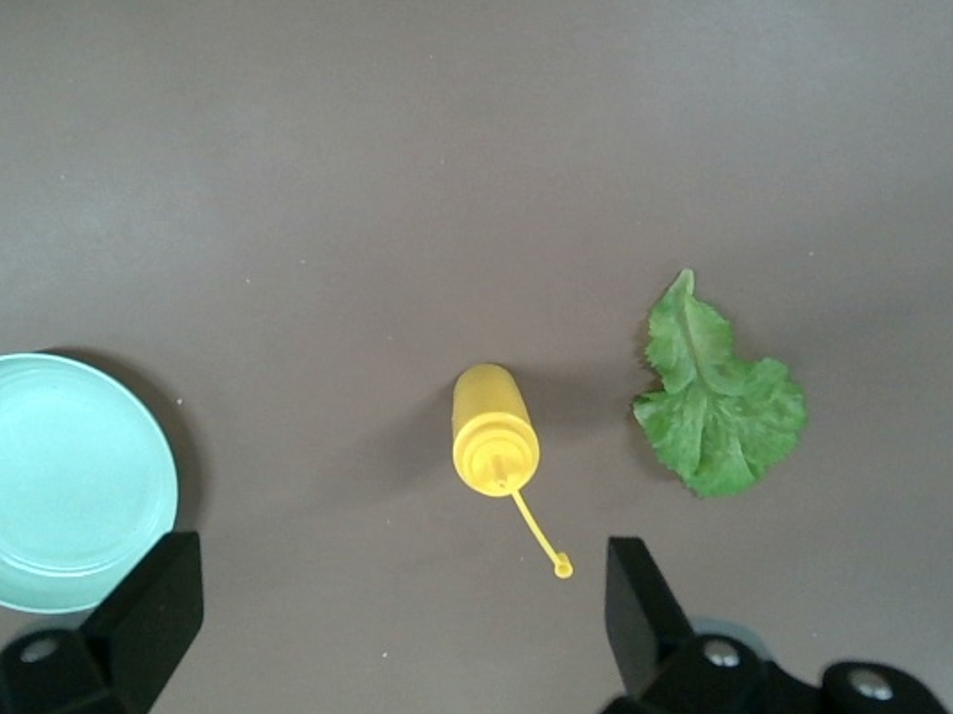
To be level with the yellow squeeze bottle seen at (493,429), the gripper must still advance 20.6 cm.
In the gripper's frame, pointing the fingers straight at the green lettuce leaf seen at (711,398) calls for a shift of 20.3 cm right and 5.2 cm down.
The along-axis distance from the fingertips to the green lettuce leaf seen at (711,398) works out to 34.1 cm.
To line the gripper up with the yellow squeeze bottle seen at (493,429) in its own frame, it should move 3.3 cm right and 3.3 cm down.
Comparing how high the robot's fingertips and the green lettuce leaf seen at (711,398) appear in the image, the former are lower.
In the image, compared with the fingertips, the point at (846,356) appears higher.
